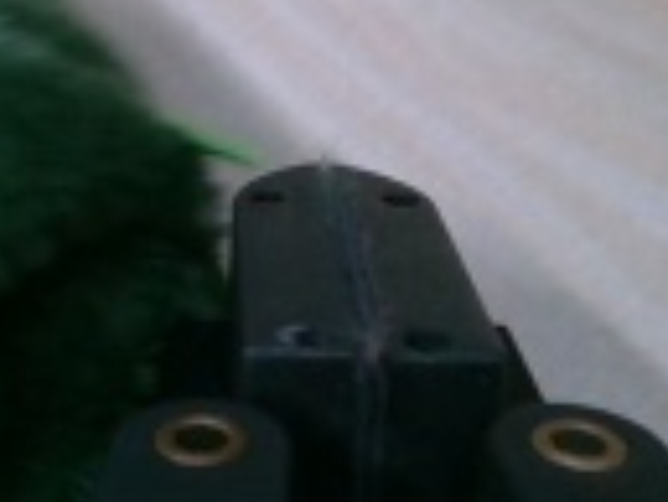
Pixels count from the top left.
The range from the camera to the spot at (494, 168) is 5.2 in.
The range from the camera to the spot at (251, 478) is 2.6 in.
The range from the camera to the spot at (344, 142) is 5.3 in.
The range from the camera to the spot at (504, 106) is 5.3 in.
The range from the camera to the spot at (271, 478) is 2.6 in.
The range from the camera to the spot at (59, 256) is 3.5 in.
